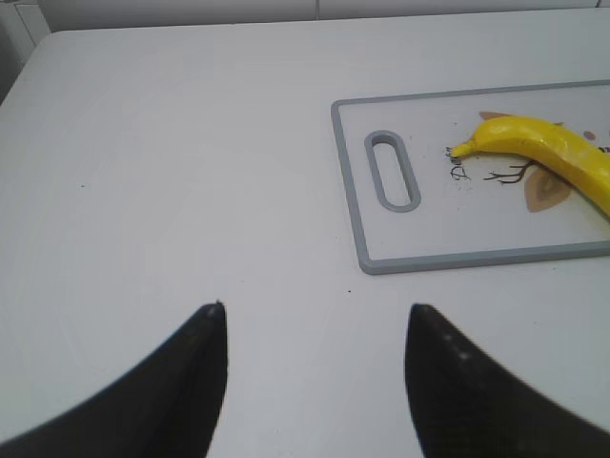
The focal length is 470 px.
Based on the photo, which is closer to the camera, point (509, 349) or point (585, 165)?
point (509, 349)

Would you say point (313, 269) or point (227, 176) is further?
point (227, 176)

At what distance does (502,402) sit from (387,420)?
0.873ft

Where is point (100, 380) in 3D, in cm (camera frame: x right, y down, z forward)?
(-14.9, 11.9, 34.0)

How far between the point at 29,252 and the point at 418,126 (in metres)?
0.39

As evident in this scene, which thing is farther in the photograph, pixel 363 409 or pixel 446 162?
pixel 446 162

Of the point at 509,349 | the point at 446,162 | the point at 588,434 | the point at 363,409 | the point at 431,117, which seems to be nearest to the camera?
the point at 588,434

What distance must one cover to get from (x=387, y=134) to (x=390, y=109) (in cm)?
4.5

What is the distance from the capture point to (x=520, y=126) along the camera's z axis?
44.6 cm

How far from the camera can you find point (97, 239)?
1.381 ft

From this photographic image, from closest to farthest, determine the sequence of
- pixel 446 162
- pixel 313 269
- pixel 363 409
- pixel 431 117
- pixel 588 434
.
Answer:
pixel 588 434
pixel 363 409
pixel 313 269
pixel 446 162
pixel 431 117

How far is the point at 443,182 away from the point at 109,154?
0.34 m

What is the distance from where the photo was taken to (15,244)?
0.42m

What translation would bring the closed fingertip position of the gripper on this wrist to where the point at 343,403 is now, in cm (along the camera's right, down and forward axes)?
(2.3, 9.8, 20.5)

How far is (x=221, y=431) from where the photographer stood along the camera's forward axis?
31.5cm

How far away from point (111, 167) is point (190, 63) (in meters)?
0.19

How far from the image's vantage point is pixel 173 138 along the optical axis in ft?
1.65

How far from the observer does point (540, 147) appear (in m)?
0.44

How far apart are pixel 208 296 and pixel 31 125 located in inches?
12.39

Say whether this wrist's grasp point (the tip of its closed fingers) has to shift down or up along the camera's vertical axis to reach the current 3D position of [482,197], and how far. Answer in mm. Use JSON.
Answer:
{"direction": "up", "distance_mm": 49}

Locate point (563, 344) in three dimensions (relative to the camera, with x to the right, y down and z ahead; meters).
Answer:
(0.189, 0.096, 0.348)

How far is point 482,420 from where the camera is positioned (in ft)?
0.24

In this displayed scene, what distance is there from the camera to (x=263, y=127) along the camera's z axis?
513 mm

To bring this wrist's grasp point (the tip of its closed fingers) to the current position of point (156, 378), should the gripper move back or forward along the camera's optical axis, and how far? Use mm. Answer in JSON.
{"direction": "back", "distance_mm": 37}

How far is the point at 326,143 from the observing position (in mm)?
493

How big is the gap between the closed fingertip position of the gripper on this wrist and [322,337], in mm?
244

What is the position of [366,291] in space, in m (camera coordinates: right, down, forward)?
(0.048, 0.062, 0.380)
